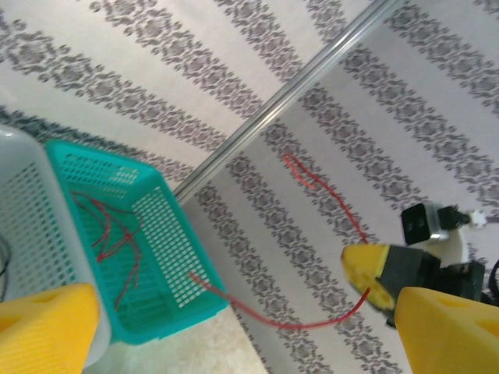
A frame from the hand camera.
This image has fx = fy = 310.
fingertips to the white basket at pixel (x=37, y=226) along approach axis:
27 cm
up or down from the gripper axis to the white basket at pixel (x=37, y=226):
down
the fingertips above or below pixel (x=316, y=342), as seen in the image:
above
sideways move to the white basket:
28 cm left
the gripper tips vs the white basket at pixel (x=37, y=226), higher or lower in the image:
lower
